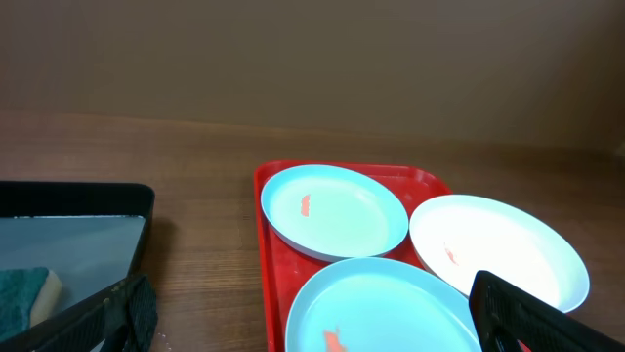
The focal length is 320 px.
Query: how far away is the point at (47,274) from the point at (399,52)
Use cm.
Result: 59.4
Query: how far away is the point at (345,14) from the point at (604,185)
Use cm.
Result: 63.3
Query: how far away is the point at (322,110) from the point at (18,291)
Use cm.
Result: 51.1
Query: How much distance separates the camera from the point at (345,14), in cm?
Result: 53.8
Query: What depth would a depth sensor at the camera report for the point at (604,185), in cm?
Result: 65.0
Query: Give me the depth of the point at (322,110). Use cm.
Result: 62.9
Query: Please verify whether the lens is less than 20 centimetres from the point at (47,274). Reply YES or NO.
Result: NO
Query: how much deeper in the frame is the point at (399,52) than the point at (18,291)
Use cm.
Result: 36.3
